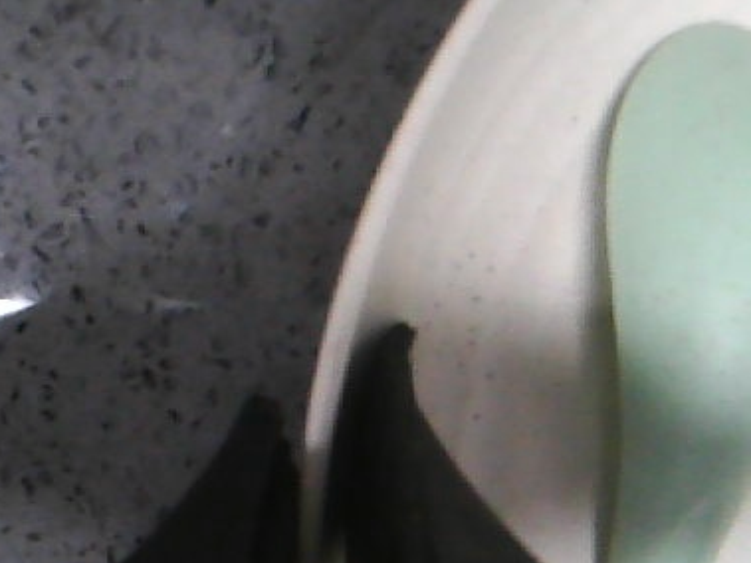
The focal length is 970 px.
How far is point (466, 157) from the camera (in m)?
0.140
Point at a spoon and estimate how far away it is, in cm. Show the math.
Location: (724, 197)
Edge pixels: (718, 548), (727, 27)
Size in pixels = √((727 − 718)² + (548 − 27)²) = 521 px
Actual size ≈ 8.4 cm
Depth = focal length × actual size ÷ size in pixels = 970 × 8.4 ÷ 521 = 15.6 cm
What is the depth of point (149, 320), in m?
0.145
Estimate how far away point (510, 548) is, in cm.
8.6
